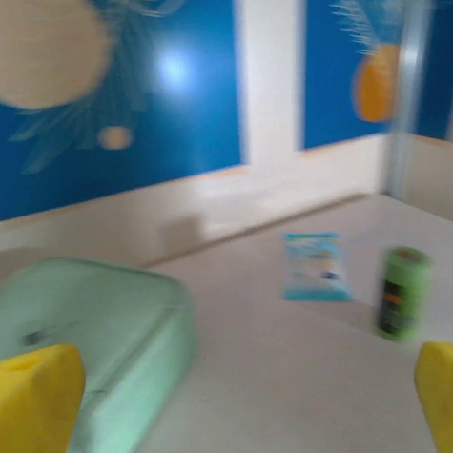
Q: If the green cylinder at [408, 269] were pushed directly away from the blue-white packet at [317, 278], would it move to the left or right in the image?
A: right
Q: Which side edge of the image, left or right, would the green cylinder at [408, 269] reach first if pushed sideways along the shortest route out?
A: right
